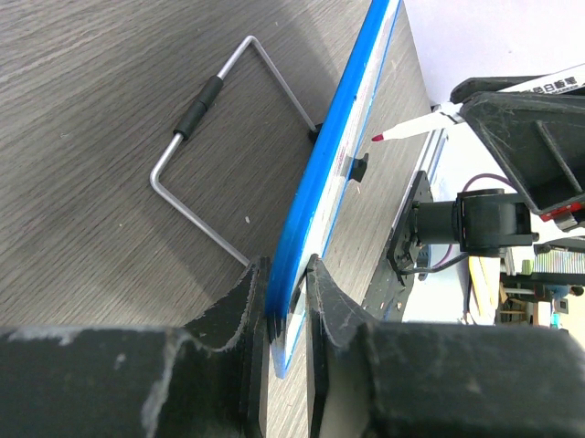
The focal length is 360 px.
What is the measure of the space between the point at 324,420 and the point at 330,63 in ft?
1.189

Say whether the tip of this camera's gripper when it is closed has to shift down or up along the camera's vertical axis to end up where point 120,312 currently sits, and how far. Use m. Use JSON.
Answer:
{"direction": "down", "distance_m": 0.030}

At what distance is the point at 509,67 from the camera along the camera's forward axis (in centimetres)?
60.0

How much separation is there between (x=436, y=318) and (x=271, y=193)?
0.475 meters

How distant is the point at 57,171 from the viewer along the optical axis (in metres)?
0.165

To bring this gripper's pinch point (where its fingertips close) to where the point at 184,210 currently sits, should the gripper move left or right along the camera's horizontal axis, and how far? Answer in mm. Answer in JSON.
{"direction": "left", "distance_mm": 63}

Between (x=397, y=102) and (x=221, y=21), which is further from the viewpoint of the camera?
(x=397, y=102)

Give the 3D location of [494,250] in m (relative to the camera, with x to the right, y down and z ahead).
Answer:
(0.250, 0.037, 0.442)

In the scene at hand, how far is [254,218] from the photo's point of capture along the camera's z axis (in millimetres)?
270

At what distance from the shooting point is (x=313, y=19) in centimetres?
34.5

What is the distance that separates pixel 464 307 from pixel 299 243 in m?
0.814

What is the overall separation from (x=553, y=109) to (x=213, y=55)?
0.201m

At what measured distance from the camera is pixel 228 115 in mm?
252

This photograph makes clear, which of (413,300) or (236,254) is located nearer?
(236,254)

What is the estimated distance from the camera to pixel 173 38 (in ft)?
0.715

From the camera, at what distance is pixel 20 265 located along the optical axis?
0.501 feet

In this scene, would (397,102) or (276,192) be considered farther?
(397,102)

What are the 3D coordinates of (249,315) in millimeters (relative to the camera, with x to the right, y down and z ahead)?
(-11, 22, 85)

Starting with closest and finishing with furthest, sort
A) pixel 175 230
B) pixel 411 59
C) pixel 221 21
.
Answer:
pixel 175 230 → pixel 221 21 → pixel 411 59

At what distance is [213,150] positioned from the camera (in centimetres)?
24.0

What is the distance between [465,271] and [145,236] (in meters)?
0.785

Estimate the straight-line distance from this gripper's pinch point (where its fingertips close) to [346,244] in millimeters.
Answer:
242

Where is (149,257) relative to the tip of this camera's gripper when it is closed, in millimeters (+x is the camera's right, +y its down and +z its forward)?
(-77, 2, 51)

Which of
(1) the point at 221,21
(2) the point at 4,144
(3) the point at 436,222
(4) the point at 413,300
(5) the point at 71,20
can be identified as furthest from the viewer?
(4) the point at 413,300

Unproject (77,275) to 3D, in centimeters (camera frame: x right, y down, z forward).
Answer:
(-10.3, 2.6, 17.0)

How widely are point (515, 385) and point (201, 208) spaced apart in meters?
0.216

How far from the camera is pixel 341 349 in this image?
0.044 metres
